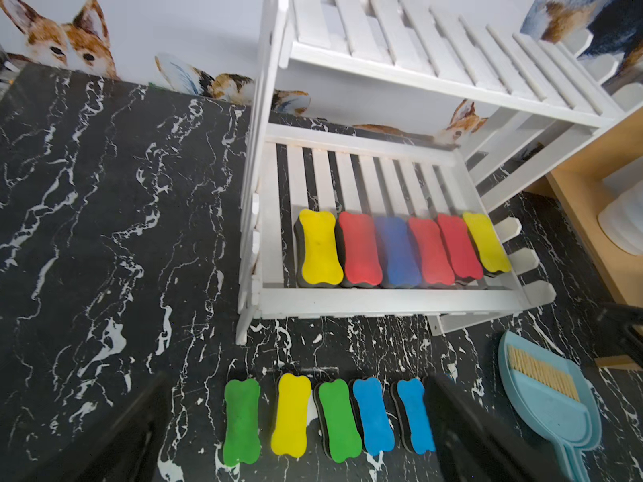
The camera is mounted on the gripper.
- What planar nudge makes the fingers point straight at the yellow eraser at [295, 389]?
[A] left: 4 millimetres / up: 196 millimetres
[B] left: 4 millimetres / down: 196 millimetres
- B
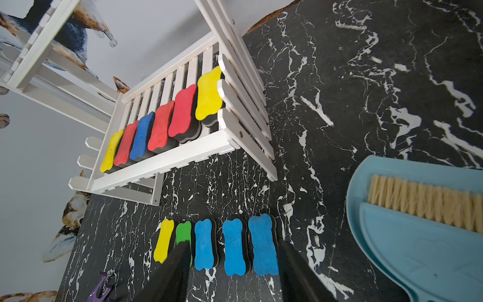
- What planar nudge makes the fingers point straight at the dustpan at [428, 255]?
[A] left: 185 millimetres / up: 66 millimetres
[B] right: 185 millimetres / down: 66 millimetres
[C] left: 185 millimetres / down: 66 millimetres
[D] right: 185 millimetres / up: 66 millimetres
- B
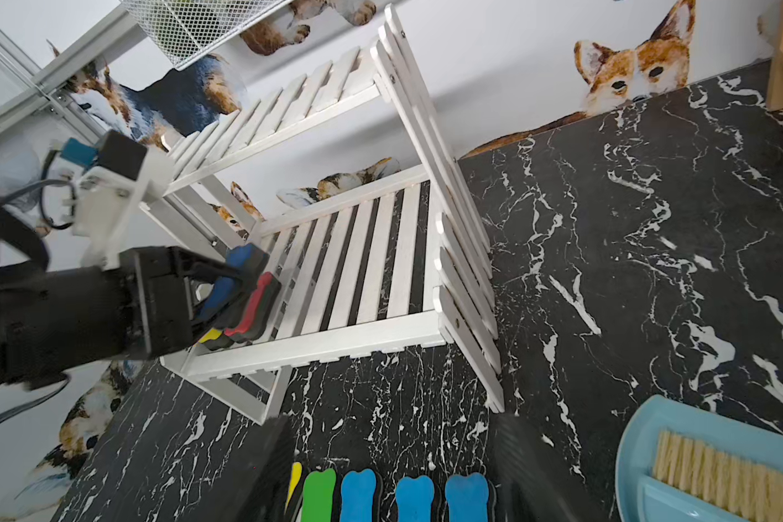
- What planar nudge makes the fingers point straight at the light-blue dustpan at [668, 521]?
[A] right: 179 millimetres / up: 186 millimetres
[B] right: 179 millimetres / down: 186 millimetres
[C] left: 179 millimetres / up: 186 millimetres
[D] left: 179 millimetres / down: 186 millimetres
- B
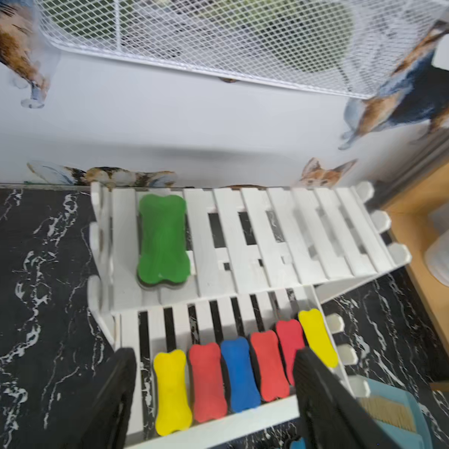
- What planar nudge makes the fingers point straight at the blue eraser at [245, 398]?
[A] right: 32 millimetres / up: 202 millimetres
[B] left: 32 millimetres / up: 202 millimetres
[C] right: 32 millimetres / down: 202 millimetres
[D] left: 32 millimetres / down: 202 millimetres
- C
